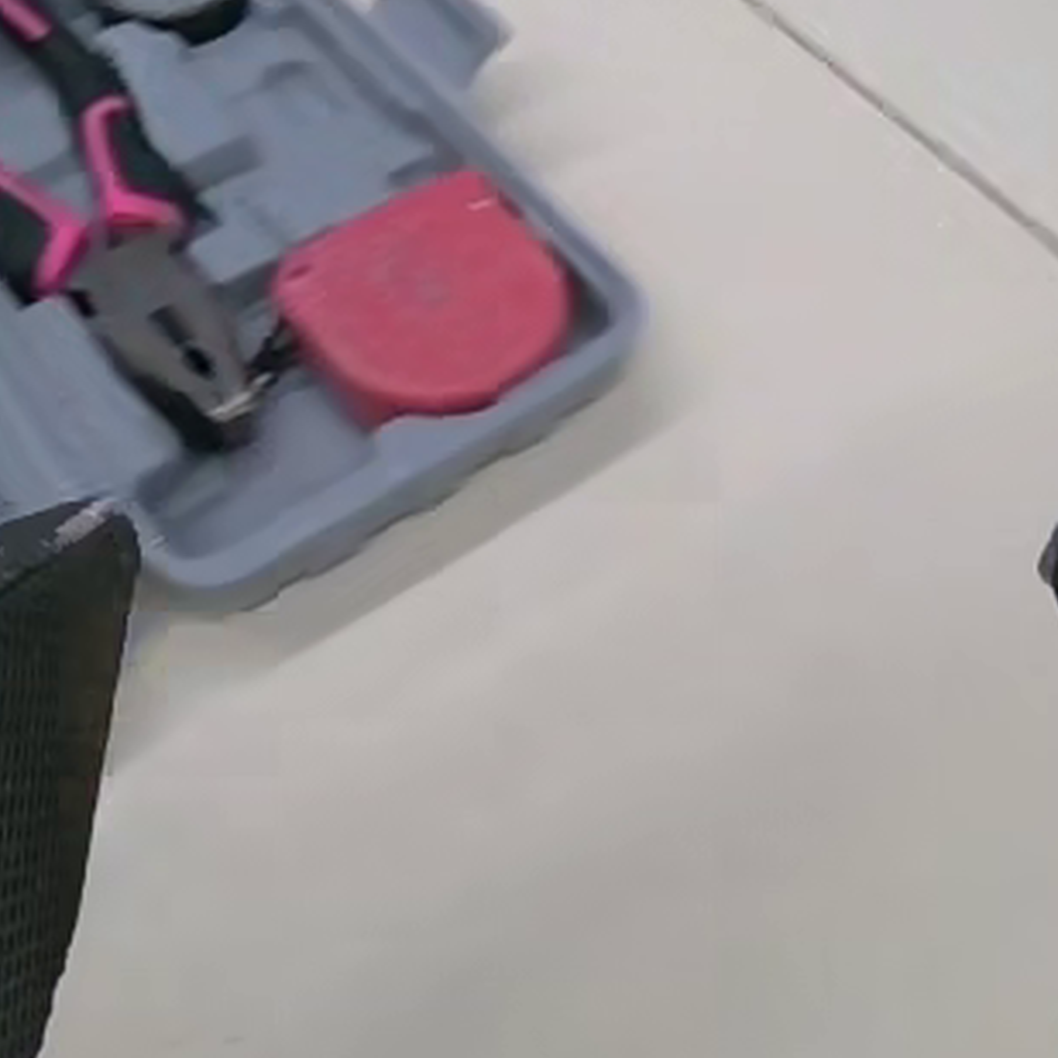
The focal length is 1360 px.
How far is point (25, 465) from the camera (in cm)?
26.4
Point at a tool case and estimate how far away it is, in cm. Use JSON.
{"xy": [317, 111], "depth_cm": 33.5}
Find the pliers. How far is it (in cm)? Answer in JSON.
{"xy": [121, 266], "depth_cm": 29.4}
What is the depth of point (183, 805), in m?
0.248
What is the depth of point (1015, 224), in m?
0.342
